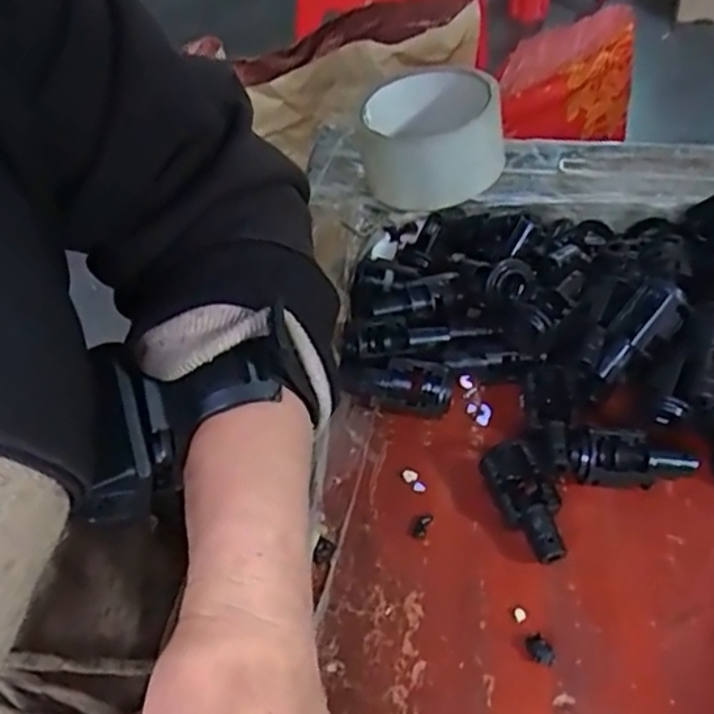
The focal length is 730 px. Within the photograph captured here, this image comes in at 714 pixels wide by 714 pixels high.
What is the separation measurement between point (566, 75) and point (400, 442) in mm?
534

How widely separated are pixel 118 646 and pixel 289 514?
0.344 feet

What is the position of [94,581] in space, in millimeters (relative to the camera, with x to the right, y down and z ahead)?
(-101, 86, 282)

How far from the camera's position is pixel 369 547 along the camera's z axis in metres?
0.32

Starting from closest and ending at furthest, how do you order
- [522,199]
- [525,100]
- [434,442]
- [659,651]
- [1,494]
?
[1,494], [659,651], [434,442], [522,199], [525,100]

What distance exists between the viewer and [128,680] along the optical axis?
278 mm

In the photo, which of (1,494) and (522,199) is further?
(522,199)

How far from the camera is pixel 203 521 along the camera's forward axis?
22.2 centimetres

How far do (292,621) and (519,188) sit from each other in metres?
0.33

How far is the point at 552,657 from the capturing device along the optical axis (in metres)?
0.28

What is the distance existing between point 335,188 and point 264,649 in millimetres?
336

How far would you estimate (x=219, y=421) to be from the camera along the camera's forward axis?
246 mm

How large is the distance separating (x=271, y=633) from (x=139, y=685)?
11.3cm

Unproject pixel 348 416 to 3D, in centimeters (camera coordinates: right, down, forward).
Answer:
(-0.4, 3.0, 36.7)

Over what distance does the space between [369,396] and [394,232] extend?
0.13 meters

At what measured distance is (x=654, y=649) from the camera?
0.29 metres

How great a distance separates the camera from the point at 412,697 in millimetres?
279

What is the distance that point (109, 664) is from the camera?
0.27 metres

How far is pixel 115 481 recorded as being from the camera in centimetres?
24.5

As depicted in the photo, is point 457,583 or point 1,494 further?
point 457,583

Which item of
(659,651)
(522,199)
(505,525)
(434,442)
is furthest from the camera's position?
(522,199)

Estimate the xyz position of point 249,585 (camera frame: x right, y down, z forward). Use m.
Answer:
(-0.030, 0.064, 0.207)

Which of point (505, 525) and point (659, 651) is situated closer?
point (659, 651)
